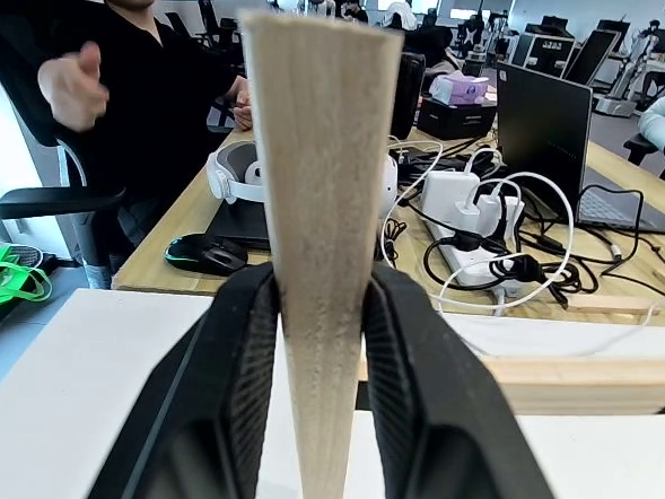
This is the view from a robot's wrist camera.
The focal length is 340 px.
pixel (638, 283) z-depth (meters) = 0.562
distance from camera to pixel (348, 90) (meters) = 0.064
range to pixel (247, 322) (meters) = 0.068
